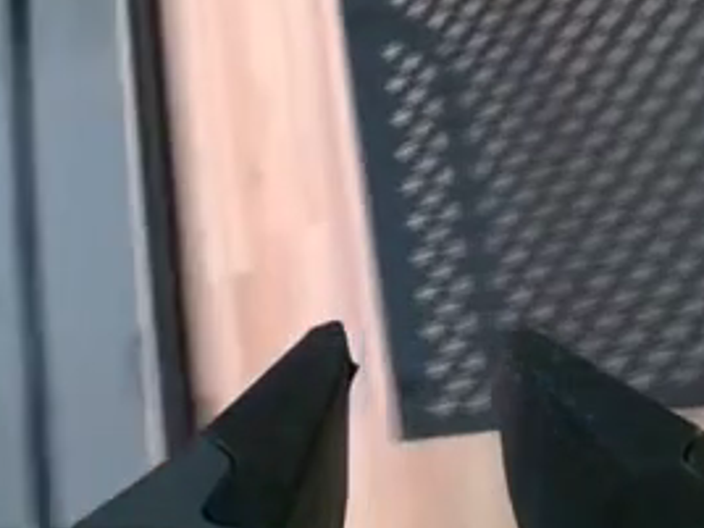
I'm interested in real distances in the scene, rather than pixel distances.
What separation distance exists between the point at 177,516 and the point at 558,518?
0.133 feet

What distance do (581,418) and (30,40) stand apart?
2.096 metres

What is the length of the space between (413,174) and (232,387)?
0.252 m

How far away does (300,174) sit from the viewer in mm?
557

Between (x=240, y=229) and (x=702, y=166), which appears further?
(x=240, y=229)

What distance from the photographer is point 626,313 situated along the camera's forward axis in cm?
32.9

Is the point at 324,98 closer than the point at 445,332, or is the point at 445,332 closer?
the point at 445,332

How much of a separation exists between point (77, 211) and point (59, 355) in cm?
30.9

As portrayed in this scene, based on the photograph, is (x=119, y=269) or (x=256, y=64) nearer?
(x=256, y=64)

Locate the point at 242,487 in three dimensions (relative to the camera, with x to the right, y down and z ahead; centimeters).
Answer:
(-0.8, 1.7, 6.6)

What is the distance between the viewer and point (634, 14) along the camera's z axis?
1.104ft

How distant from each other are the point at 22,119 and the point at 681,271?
6.137 ft

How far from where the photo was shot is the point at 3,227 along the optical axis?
192.2cm

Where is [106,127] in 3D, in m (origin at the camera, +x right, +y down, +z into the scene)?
(-0.529, -0.295, 1.815)

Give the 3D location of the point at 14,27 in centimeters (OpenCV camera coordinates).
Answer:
(-80.0, -56.0, 198.0)

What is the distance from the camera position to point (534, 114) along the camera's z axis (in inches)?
13.86

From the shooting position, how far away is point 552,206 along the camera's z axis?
34.6cm

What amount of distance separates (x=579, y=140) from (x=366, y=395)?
0.778ft

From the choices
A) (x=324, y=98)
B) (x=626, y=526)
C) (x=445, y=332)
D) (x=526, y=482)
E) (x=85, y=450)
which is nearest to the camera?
(x=626, y=526)

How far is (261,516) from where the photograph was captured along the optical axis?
61 millimetres

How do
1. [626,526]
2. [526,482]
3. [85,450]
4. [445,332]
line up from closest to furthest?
[626,526], [526,482], [445,332], [85,450]

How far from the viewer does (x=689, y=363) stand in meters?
0.318

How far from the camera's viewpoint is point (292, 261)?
0.555 metres
